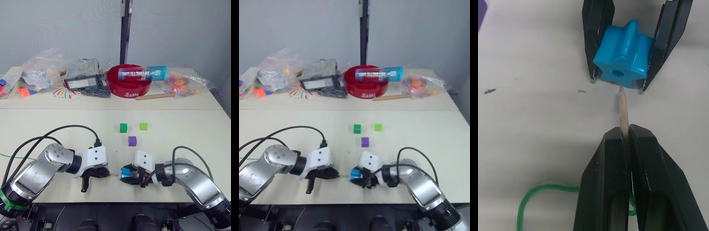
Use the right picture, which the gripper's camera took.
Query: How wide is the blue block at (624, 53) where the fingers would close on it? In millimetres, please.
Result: 30 mm
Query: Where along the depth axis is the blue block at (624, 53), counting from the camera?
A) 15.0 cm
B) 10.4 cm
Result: B
